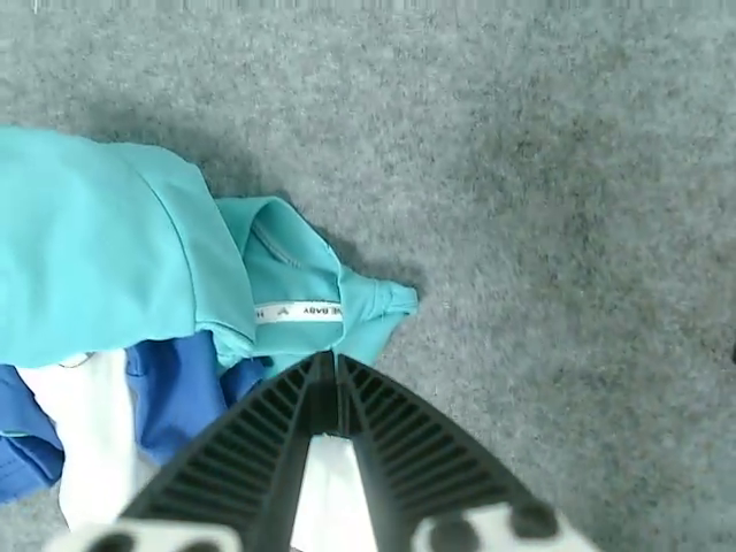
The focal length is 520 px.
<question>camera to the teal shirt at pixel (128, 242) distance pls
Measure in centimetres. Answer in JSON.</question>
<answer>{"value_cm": 20.8}</answer>
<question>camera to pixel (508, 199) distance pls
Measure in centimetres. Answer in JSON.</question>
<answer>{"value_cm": 27.8}</answer>
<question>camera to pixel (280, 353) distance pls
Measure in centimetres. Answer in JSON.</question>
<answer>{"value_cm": 24.8}</answer>
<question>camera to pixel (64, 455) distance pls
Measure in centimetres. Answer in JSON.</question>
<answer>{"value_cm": 24.9}</answer>
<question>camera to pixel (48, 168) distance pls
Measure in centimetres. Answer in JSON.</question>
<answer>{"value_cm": 21.5}</answer>
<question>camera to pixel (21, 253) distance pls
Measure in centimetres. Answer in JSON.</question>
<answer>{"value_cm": 20.1}</answer>
